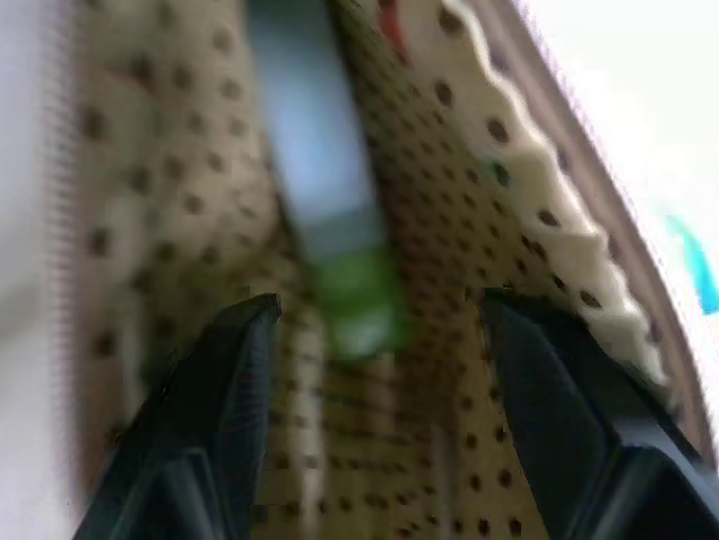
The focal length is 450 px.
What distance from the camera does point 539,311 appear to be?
0.260 feet

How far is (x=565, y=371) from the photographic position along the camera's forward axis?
6.6 centimetres

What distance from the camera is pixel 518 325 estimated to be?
0.263ft

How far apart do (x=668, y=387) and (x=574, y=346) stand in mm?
14

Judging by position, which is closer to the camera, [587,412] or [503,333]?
[587,412]

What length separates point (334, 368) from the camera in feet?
0.459

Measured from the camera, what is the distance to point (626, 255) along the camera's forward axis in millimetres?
64

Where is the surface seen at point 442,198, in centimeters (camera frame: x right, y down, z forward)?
(2.1, -1.8, 11.5)

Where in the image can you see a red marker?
(387, 18)

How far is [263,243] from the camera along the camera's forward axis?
12.3 centimetres

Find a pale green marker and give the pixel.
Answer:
(326, 190)

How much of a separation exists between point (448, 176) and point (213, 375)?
0.072 m

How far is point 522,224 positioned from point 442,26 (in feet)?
0.107

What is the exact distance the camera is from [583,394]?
63mm

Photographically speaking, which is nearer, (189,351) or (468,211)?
(189,351)

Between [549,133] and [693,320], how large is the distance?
0.033m

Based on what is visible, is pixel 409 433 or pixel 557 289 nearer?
pixel 557 289

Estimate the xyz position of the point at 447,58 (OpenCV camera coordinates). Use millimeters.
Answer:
(13, -31, 64)

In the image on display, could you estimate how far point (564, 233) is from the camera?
0.219 feet
